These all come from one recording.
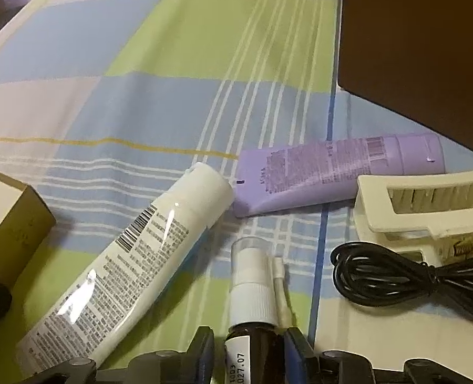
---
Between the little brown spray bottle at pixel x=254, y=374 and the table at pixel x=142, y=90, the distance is 21.7 cm.
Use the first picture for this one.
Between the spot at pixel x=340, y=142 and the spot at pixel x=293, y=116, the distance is 5.5 cm.
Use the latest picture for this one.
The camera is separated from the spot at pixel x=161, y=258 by 17.1 cm.
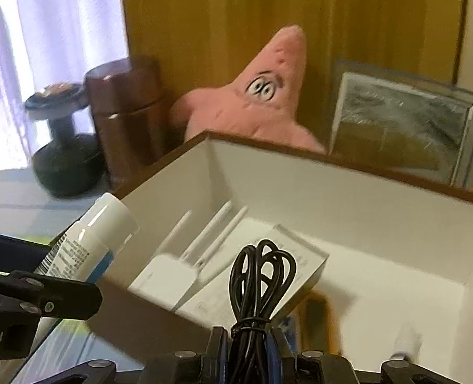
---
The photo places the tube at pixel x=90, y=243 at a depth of 18.5 cm.
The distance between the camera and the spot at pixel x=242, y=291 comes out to 15.3 cm.
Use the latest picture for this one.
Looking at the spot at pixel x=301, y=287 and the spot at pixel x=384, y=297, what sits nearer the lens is the spot at pixel x=301, y=287.
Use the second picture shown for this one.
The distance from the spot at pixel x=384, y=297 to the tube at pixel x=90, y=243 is 31.0 cm.
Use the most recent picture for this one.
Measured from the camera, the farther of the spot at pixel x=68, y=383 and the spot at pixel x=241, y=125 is the spot at pixel x=241, y=125.
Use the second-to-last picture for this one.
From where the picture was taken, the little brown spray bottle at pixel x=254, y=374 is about 11.6 cm away.
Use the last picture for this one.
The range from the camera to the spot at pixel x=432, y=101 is 46.2 cm.
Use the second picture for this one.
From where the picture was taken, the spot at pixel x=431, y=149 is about 47.3 cm away.
